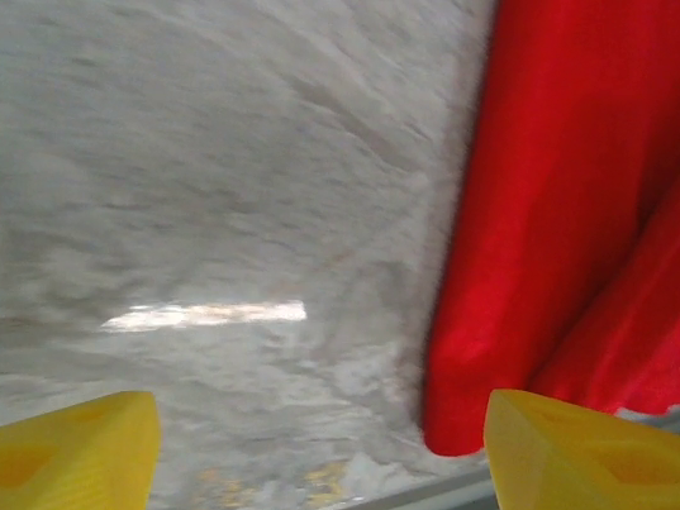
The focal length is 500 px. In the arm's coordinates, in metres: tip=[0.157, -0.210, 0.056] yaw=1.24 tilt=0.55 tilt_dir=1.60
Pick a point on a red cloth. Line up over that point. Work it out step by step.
Red cloth: at (576, 299)
Going straight down, the gripper lands at: (236, 326)
Offset right in the picture ≈ 0.134 m
Offset up in the picture ≈ -0.017 m (as if seen from straight overhead; perspective puts the point's pixel above the landing spot)
Picture right, in the arm's axes = (cos(yaw), sin(yaw)) = (cos(1.24), sin(1.24)) = (0.325, 0.946)
Picture up, in the arm's axes = (-sin(yaw), cos(yaw)) = (-0.946, 0.325)
Move = offset right * picture right + offset up * picture up = 0.134 * (0.325, 0.946) + (-0.017) * (-0.946, 0.325) = (0.060, 0.121) m
New position = tip + move = (0.157, -0.210) + (0.060, 0.121) = (0.217, -0.089) m
Distance to move = sqrt(0.060^2 + 0.121^2) = 0.135 m
Lined up to begin with (within 0.02 m)? 0.135 >= 0.02, so no
